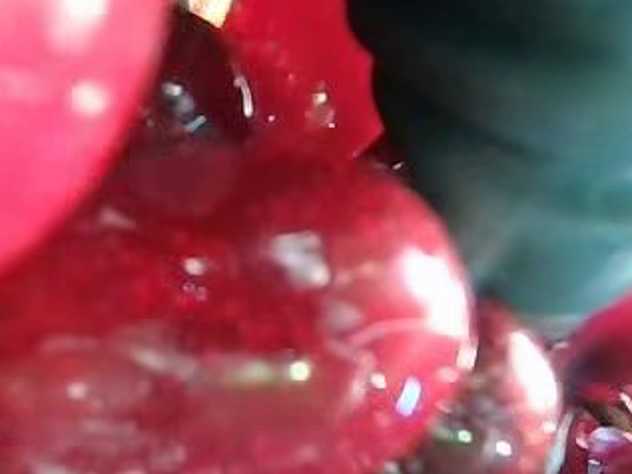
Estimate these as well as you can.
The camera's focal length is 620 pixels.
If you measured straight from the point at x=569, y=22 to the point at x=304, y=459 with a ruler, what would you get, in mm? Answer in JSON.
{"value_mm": 47}
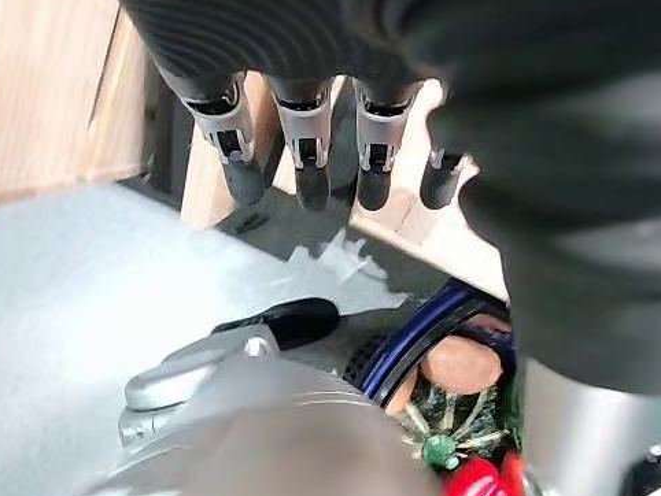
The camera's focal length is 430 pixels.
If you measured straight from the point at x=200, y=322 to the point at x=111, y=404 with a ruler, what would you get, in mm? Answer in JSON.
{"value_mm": 176}
